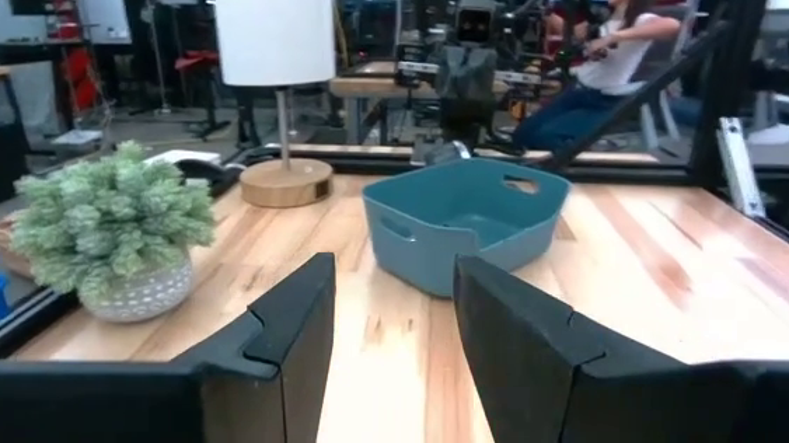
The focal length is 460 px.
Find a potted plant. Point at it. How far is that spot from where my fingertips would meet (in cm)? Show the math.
Where the fingertips would meet: at (396, 274), depth: about 11.0 cm
Potted plant: at (112, 223), depth: about 33.4 cm
Ahead = object depth - fingertip depth = 33.4 - 11.0 = 22.4 cm
Right of the fingertips: about -18.9 cm
Down from the fingertips: about 0.2 cm
Total distance = sqrt(ahead^2 + right^2 + down^2) = sqrt(22.4^2 + (-18.9)^2 + 0.2^2) = 29.3 cm
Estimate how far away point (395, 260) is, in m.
0.41
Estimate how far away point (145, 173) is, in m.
0.35
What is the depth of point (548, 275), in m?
0.42
